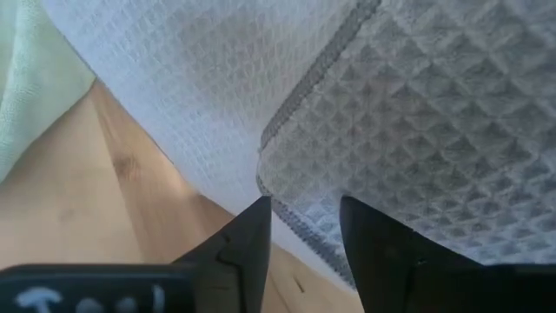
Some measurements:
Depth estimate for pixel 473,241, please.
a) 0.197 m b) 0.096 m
b
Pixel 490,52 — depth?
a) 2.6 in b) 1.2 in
a
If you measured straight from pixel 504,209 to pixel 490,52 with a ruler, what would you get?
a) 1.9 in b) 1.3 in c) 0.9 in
a
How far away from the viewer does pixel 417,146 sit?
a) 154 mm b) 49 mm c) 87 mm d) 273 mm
c
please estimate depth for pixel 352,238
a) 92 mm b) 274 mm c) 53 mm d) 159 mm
a
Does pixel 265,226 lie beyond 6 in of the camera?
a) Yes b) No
b
